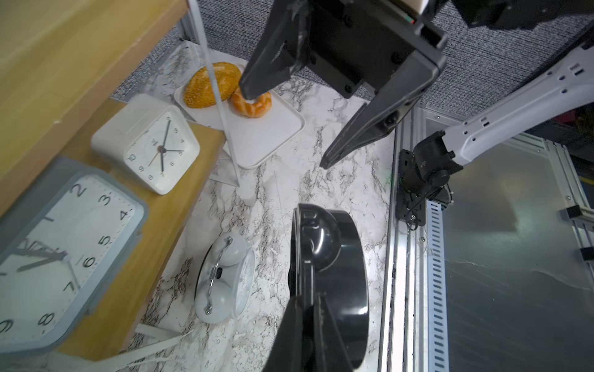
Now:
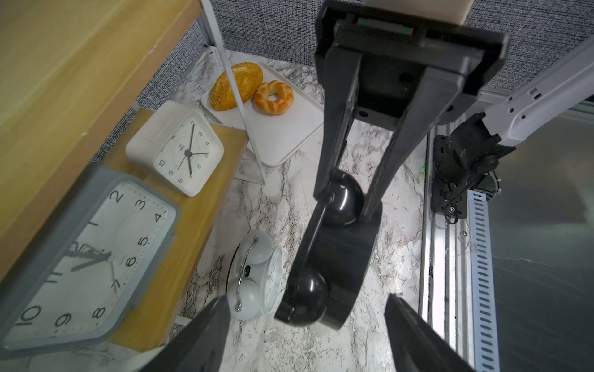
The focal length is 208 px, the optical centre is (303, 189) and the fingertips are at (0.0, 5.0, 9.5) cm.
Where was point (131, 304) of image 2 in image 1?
[86, 309]
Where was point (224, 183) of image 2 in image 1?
[197, 183]
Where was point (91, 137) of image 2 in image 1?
[64, 126]
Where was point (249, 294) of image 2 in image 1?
[220, 297]
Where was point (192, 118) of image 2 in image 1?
[168, 114]
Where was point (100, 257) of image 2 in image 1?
[53, 256]
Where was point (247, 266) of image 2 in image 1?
[218, 268]
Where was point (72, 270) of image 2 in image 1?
[19, 270]
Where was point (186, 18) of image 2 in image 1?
[173, 15]
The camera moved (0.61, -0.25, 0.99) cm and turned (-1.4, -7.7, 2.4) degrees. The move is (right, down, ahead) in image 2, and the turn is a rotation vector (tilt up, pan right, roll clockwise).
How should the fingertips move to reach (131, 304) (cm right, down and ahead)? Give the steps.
In image 1: (86, 309)
Lens distortion: small
Corrected for the turn = (86, 309) rotated by (1.4, 7.7, -2.4) degrees = (144, 296)
Parallax in x = 144 - 131 = 13 px
Pixels from centre = 144 - 303 = -159 px
Depth = (focal length * move right - pixels from centre * move ahead) / parallax = (208 * 0.61 - (-159) * 0.99) / 13 = (126.88 - (-157.41)) / 13 = 284.29 / 13 = 21.9 cm
Right of the camera ~ -18.3 cm
Down from the camera ~ 11.4 cm
From the fingertips = (right, down, depth) - fingertips = (-18.3, 11.4, 21.9) - (0.0, 5.0, 9.5) = (-18.3, 6.4, 12.4) cm
Would closing now pinch that exact spot? no
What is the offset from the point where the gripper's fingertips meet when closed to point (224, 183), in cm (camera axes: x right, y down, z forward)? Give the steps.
In image 1: (197, 183)
Lens distortion: small
Corrected for the turn = (197, 183) rotated by (1.4, 7.7, -2.4) degrees = (230, 182)
Parallax in x = 230 - 224 = 6 px, too small to triangulate
Depth by eye ~ 30.1 cm
Right of the camera ~ -11.6 cm
Down from the camera ~ -0.8 cm
From the fingertips = (right, down, depth) - fingertips = (-11.6, -0.8, 30.1) - (0.0, 5.0, 9.5) = (-11.6, -5.8, 20.6) cm
Would closing now pinch that exact spot? no
